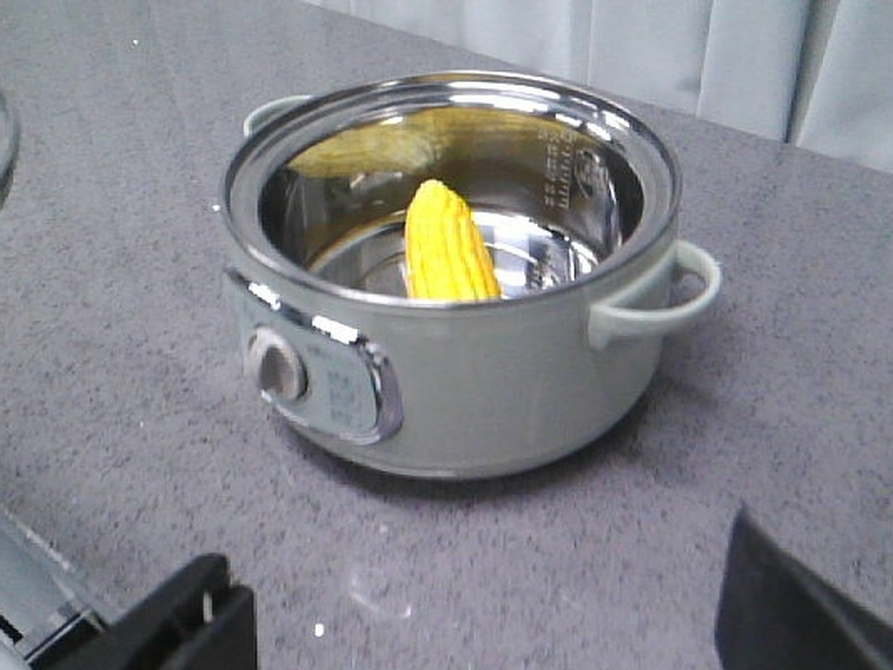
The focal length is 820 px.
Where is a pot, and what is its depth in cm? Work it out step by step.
Location: (413, 388)
Opposite edges: (237, 314), (675, 237)
Apparent span = sqrt((675 - 237)**2 + (314 - 237)**2) = 445 px
Real span ~ 21.5 cm
Depth = focal length * real span / apparent span = 820 * 21.5 / 445 = 39.6 cm
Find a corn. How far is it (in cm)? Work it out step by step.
Location: (449, 266)
Opposite edges: (406, 239), (481, 239)
Apparent span = 481 - 406 = 75 px
Real span ~ 4.4 cm
Depth = focal length * real span / apparent span = 820 * 4.4 / 75 = 48.1 cm
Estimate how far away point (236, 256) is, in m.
0.400
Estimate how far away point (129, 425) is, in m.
0.488
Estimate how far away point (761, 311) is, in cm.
55.7
